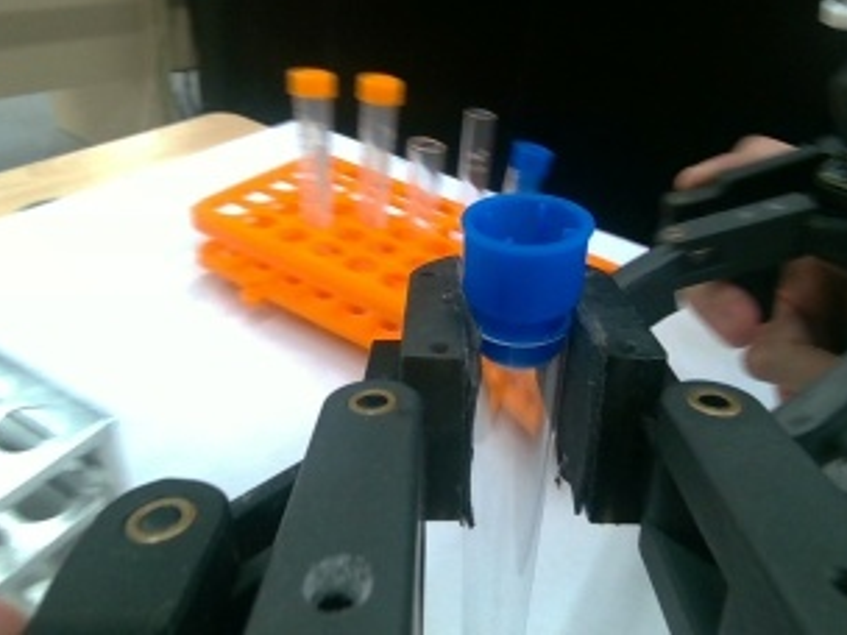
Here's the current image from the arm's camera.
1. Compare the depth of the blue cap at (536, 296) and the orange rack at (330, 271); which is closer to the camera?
The blue cap
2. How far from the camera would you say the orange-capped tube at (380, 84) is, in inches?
Approx. 12in
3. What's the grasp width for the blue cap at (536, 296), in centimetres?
Approx. 2cm
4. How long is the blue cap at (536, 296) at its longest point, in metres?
Approx. 0.03m
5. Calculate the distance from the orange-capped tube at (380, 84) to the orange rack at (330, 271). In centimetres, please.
Approx. 10cm
